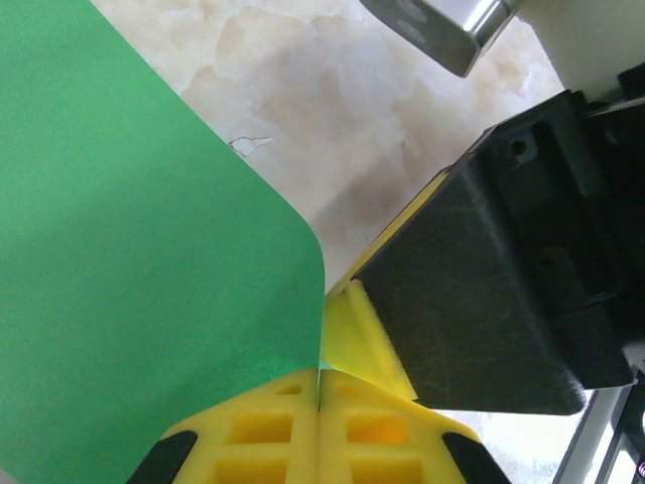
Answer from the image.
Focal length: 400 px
**which is nearer, the spot at pixel (217,83) or the spot at pixel (464,445)**
the spot at pixel (464,445)

**Give me the range from the camera to the spot at pixel (574,269). (in cm)**
about 8.3 centimetres

**Give the depth of the spot at pixel (507,241) relative to the camera. (in cm)**
about 8.0 centimetres

**How far back from the lens is the spot at pixel (236,432)? (in cm)**
about 6.9 centimetres

